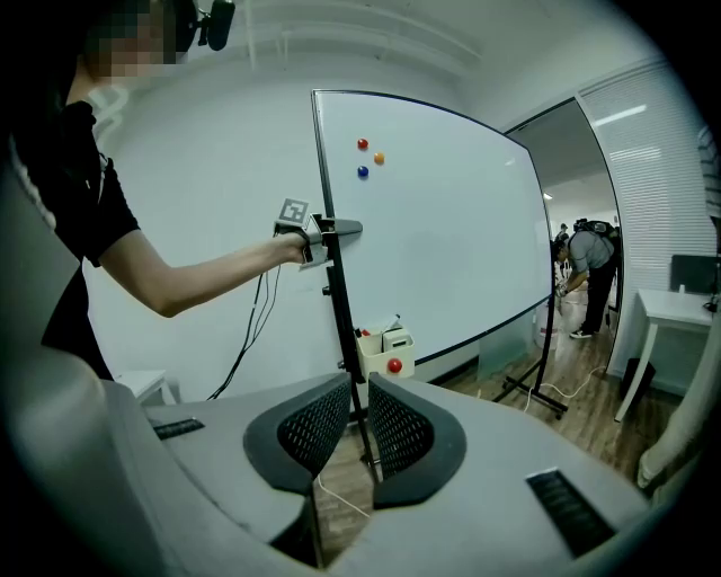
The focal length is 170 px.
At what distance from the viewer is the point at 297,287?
0.939m

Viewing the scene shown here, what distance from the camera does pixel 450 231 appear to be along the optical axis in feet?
1.495

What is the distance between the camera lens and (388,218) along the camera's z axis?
0.401 metres

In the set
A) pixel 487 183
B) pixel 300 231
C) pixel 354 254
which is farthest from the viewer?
pixel 487 183

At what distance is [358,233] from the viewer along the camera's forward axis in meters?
0.385

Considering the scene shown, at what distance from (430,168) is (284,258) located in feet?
1.556

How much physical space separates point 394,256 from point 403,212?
0.119 metres

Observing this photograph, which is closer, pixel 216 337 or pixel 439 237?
pixel 439 237

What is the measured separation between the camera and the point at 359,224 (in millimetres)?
383

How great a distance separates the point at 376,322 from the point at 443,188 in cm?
43.5

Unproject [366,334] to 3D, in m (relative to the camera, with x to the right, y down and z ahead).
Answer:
(0.013, 0.115, 0.400)

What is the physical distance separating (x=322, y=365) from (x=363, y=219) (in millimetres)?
939

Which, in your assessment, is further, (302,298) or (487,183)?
(302,298)

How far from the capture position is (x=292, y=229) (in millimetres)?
327

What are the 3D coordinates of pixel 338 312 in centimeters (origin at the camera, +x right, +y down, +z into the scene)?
(-5.2, 6.1, 38.7)

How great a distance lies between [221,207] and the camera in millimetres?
783

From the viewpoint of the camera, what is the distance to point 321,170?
13.65 inches

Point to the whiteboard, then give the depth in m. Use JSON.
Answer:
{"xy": [451, 224], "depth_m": 0.455}
